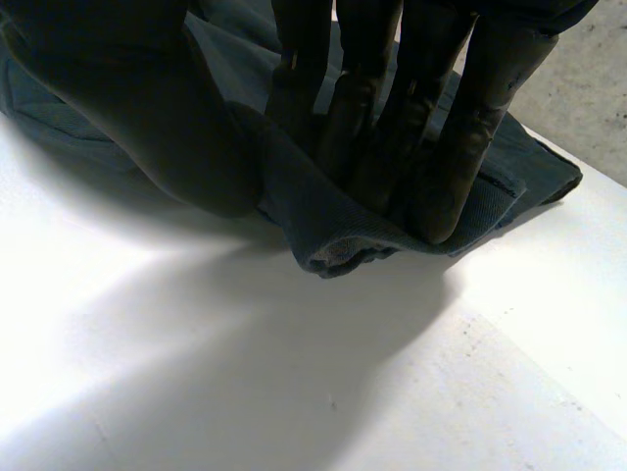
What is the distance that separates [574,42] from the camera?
1.851 feet

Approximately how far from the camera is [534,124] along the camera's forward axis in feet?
2.05

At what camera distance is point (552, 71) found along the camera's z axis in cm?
59.1

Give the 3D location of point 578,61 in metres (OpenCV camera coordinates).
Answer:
(0.398, -0.253, 0.567)

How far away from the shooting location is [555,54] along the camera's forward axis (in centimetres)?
58.3

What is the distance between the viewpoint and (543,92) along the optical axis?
606 millimetres

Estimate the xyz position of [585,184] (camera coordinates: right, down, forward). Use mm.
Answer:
(365, -63, 507)

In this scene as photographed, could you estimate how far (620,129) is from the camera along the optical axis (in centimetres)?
55.3

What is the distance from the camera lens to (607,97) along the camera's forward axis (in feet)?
1.82

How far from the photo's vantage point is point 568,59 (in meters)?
0.57

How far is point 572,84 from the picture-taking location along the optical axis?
57.8 cm
